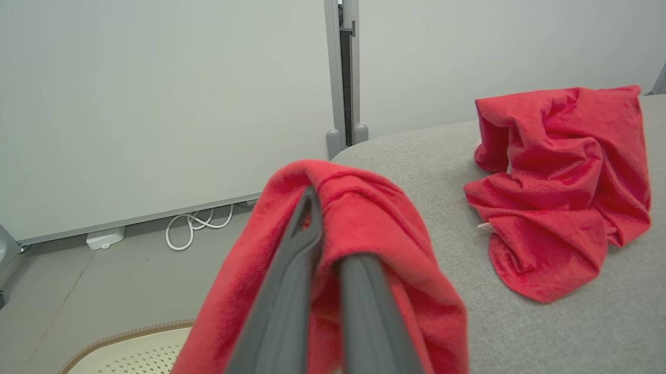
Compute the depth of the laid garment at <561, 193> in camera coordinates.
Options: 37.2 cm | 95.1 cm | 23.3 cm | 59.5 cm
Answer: 23.3 cm
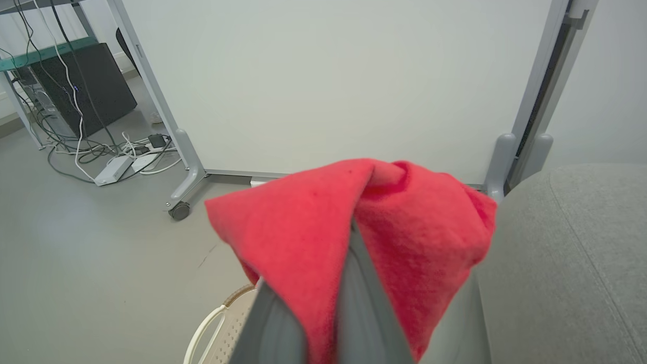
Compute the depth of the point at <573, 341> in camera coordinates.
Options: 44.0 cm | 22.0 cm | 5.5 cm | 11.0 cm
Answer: 22.0 cm
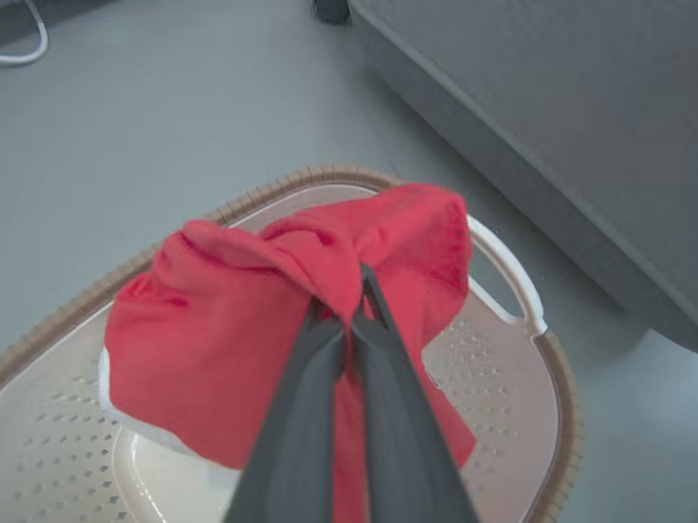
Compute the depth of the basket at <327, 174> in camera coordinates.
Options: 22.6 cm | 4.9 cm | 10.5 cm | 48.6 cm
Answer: 22.6 cm
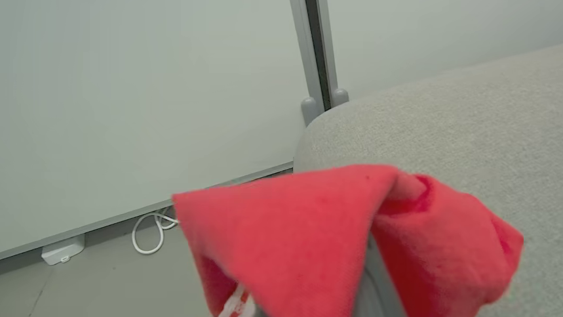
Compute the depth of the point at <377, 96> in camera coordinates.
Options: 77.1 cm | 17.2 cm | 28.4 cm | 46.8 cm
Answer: 46.8 cm
